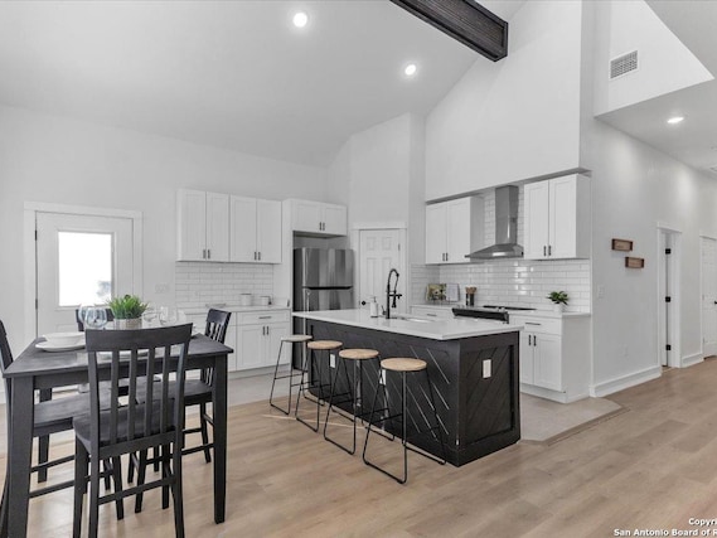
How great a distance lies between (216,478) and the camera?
7.58 feet

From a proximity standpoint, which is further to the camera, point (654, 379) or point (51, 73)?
point (654, 379)

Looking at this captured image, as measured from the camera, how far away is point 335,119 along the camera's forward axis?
248 inches

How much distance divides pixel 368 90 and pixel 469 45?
1411 mm

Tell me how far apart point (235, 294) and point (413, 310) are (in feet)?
8.54

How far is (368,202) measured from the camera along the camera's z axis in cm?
660

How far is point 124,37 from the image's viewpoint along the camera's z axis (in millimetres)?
4235

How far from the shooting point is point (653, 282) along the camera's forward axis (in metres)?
5.76

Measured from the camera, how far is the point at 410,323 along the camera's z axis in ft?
11.9

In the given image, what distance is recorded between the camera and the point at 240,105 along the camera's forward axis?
5500mm

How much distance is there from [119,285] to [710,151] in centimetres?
808

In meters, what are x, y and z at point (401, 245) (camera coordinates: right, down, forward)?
(0.63, -0.35, 6.25)

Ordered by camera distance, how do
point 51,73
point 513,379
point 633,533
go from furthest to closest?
point 51,73 > point 513,379 > point 633,533

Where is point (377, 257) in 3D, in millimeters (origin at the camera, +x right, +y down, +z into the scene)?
(282, -171, 6392)

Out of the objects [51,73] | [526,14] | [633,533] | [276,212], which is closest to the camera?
[633,533]

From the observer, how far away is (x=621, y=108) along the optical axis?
4.69m

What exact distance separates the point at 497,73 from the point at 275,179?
11.4ft

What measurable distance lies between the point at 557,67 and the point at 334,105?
286 centimetres

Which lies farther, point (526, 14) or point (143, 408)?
point (526, 14)

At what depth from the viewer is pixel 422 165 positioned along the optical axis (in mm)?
6462

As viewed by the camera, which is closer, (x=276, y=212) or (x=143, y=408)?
(x=143, y=408)

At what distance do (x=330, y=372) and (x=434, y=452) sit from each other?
59.8 inches

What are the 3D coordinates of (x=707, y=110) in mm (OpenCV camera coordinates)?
(3788, -1724, 4639)
